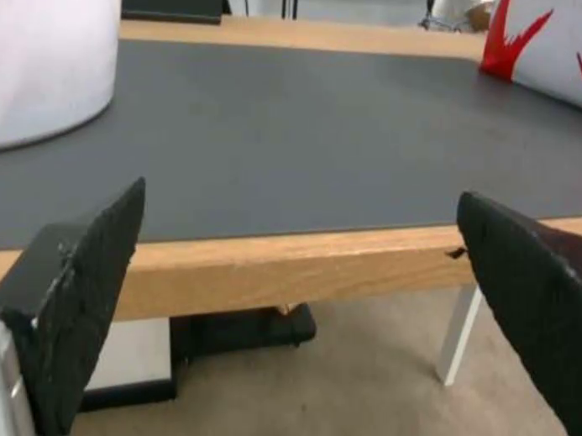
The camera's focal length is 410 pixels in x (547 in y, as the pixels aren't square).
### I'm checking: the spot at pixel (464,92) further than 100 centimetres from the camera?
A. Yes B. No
B. No

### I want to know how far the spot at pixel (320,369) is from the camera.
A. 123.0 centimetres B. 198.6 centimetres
A. 123.0 centimetres

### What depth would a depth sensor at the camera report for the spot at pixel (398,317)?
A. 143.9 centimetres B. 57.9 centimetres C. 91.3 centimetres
A. 143.9 centimetres

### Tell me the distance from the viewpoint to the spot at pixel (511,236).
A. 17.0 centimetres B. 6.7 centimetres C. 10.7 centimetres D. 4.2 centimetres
C. 10.7 centimetres

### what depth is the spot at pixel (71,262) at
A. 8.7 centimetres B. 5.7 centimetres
A. 8.7 centimetres

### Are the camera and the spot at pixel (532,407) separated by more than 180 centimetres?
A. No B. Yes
A. No

